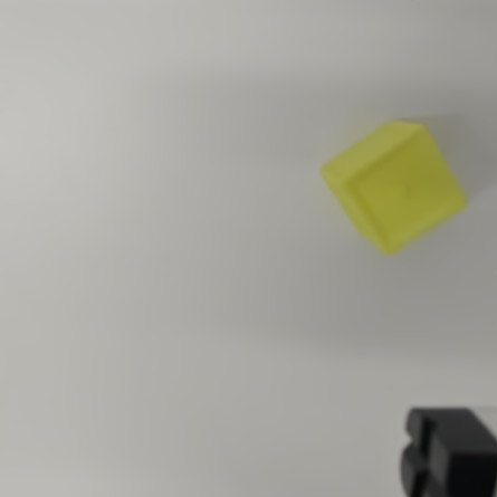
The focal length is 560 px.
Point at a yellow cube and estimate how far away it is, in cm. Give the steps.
Pixel: (393, 183)
Edge pixels: (365, 138), (426, 230)
Size in pixels = sqrt((426 - 365)^2 + (230 - 138)^2) = 110 px
True size ≈ 6.8 cm
Distance = focal length * true size / size in pixels = 560 * 6.8 / 110 = 34.6 cm
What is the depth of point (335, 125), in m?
0.362
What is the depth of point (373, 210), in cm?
33.1
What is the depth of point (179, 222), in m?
0.385
